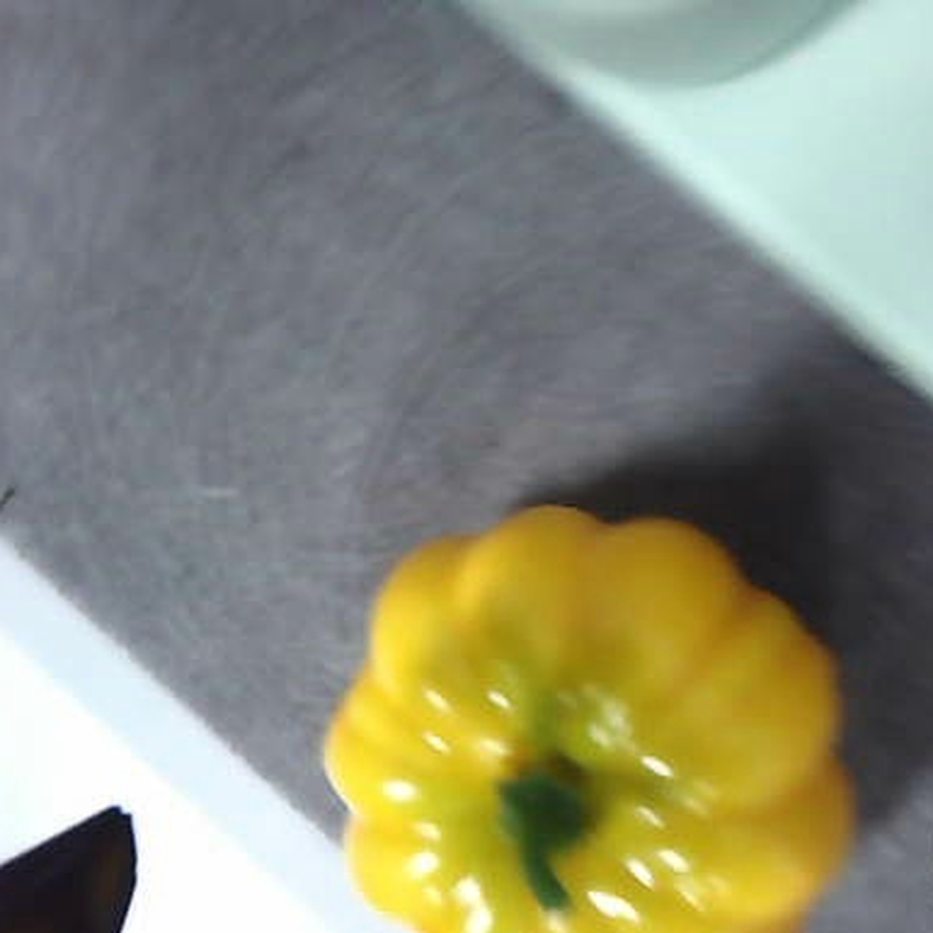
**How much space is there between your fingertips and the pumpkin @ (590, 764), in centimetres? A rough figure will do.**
3

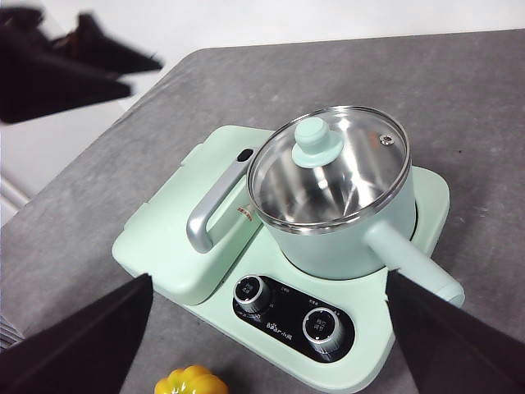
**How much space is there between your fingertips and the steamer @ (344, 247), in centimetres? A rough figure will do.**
21

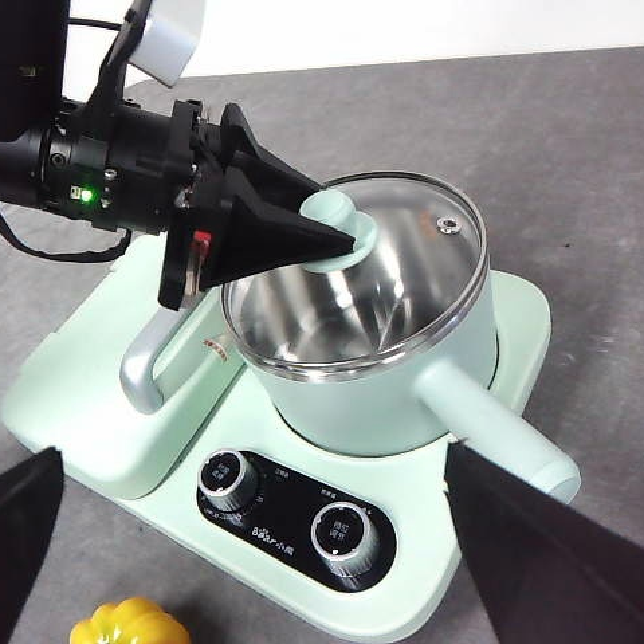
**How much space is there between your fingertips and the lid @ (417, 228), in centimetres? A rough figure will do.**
26

